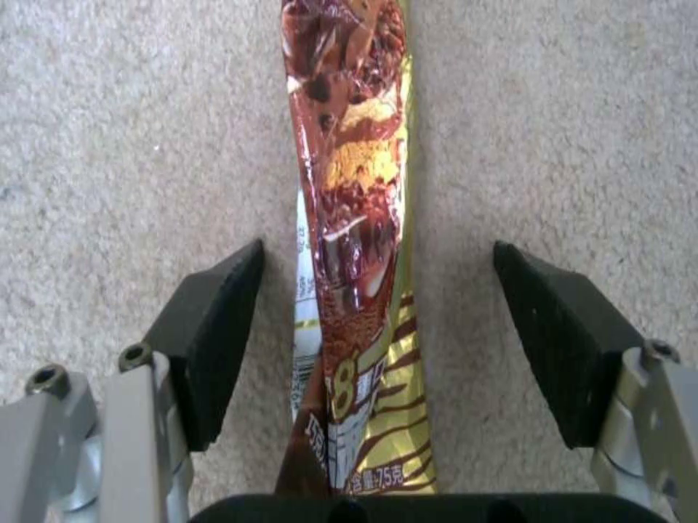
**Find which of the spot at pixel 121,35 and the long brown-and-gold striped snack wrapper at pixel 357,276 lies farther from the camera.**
spot at pixel 121,35

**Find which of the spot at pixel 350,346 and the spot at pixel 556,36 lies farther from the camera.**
spot at pixel 556,36

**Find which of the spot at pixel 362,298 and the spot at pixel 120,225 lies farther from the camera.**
spot at pixel 120,225

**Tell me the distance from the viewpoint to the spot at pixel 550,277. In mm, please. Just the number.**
105

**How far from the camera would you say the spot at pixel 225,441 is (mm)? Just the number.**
121

